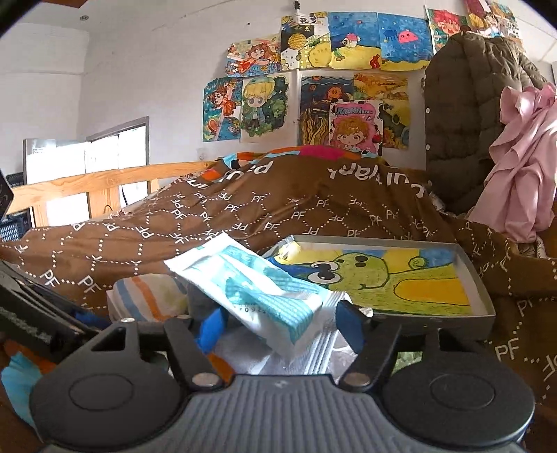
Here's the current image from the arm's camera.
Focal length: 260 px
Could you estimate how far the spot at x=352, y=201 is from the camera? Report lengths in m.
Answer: I'd estimate 0.609 m.
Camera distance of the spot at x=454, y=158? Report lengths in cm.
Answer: The camera is 65.2 cm from the spot at x=454, y=158.
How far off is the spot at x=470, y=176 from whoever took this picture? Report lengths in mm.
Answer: It's about 566 mm away.
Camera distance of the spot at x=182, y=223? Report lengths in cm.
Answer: The spot at x=182, y=223 sits about 57.4 cm away.
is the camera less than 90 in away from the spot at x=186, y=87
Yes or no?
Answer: Yes.
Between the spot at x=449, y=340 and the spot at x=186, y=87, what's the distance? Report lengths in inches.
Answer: It's about 66.4 in.
